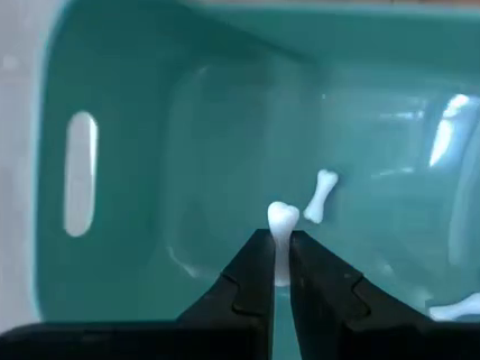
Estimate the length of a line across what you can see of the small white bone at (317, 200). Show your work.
Actual size ≈ 2.5 cm
Endpoints: (310, 220), (329, 172)
Size in pixels = √((329 - 310)² + (220 - 172)²) = 52 px
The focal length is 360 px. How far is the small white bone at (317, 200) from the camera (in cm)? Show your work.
Depth = focal length × actual size / size in pixels = 360 × 2.5 / 52 = 17.3 cm
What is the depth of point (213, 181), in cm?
18.7
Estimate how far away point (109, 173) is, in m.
0.153
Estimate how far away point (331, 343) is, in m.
0.064
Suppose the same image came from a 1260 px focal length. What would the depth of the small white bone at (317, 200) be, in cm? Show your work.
Depth = focal length × actual size / size in pixels = 1260 × 2.5 / 52 = 60.6 cm
